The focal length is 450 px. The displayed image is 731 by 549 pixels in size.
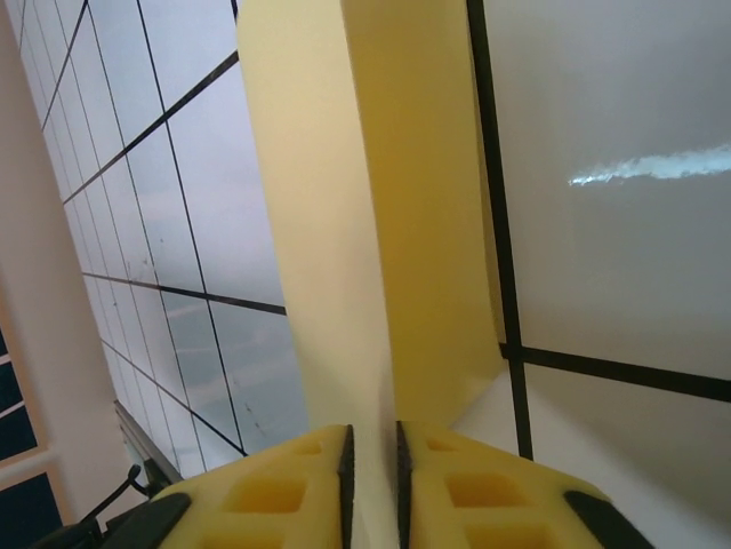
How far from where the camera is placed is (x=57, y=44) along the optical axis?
1.324 ft

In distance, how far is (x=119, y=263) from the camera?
1.397 feet

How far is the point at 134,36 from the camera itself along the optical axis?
0.246 m

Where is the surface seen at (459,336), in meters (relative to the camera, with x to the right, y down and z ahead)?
(0.020, 0.012, 0.096)

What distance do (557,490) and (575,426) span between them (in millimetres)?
39

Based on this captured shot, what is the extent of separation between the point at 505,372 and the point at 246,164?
13.0 cm

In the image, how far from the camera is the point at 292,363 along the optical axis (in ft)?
0.635

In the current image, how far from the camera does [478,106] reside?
9.6cm

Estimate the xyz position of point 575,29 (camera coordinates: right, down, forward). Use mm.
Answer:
(37, -44, 78)

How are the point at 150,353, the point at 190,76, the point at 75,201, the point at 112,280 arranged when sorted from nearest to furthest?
the point at 190,76
the point at 150,353
the point at 112,280
the point at 75,201

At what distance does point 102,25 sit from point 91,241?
0.980 feet

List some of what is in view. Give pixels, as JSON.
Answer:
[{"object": "sheet", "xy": [377, 229]}]

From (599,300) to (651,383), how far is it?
18 mm

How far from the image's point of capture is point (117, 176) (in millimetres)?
352

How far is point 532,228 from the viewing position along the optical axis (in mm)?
93

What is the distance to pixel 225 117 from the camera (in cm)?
18.6

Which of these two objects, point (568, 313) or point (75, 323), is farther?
point (75, 323)

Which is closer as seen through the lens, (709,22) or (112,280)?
(709,22)
